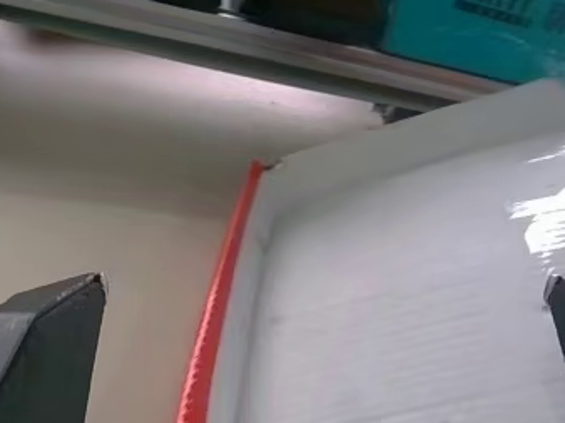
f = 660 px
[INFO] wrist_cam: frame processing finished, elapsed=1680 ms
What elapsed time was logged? 1680 ms
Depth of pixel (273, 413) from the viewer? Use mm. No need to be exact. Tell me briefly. 198 mm from the camera.
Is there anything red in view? Yes, there is a long red strip along the edge of the pale object.
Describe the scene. A large, pale, flat-faced object with a raised rim and a red strip along its left side fills much of the view. Above it runs a greyish rail or shelf edge with a teal item at the top right, and a plain beige surface is on the left. Dark gripper fingers show at the left and right edges.
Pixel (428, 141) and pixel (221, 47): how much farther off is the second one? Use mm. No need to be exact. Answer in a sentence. Depth difference is 57 mm.
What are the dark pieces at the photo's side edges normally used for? They look like gripper fingers, which are used for grasping and holding objects.
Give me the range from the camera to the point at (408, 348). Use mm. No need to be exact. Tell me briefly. Looks like 201 mm.
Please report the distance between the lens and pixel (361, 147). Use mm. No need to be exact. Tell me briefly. Approximately 329 mm.
